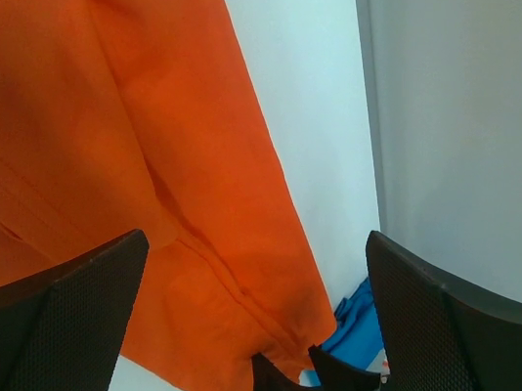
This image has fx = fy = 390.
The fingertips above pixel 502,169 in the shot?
No.
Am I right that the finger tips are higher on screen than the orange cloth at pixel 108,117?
No.
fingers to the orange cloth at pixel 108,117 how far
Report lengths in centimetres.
11.4 centimetres away.
